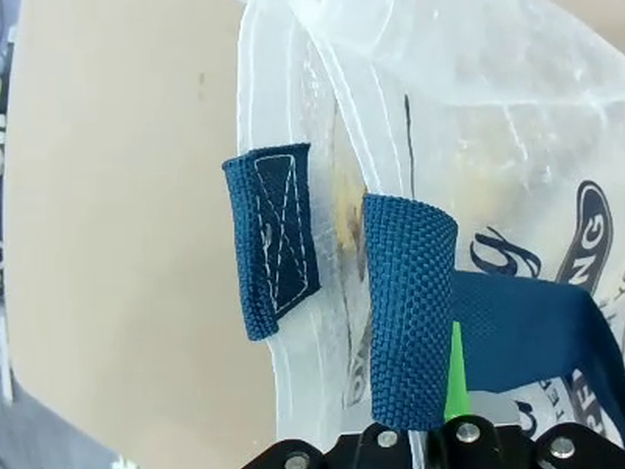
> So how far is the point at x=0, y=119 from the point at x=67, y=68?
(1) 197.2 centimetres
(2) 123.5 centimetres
(1)
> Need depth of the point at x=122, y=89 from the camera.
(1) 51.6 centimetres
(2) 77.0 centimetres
(1)
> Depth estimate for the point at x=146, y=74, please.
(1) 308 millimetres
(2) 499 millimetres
(2)
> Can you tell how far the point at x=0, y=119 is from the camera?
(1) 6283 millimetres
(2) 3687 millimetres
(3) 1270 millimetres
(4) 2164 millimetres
(4)
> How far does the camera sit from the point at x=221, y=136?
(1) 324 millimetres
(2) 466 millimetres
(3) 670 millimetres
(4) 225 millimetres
(2)
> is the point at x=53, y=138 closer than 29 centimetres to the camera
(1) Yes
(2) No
(2)
